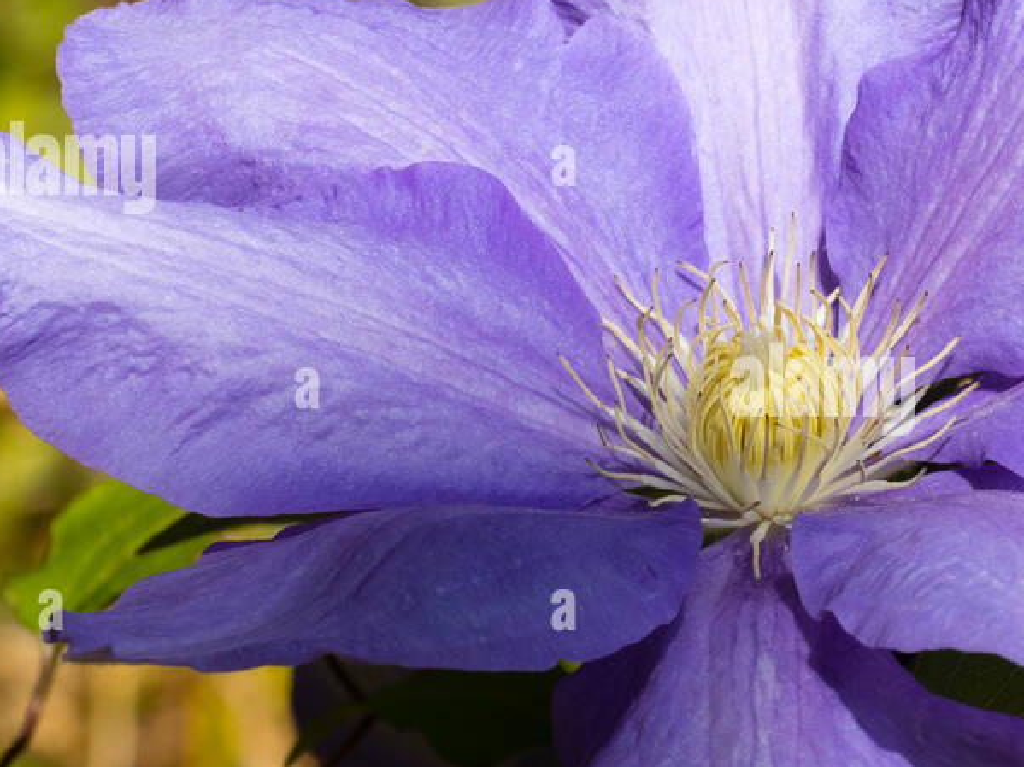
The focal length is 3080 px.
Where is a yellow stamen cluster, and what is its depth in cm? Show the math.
Pixel: (761, 397)
Opposite edges: (592, 400), (956, 397)
Apparent size = √((956 − 592)² + (400 − 397)²) = 364 px
Actual size ≈ 3.3 cm
Depth = focal length × actual size ÷ apparent size = 3080 × 3.3 ÷ 364 = 27.9 cm
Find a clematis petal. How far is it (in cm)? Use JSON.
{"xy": [267, 332], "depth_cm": 25.6}
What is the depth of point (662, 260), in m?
0.286
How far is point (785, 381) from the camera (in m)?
0.277
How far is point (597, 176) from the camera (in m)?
0.281
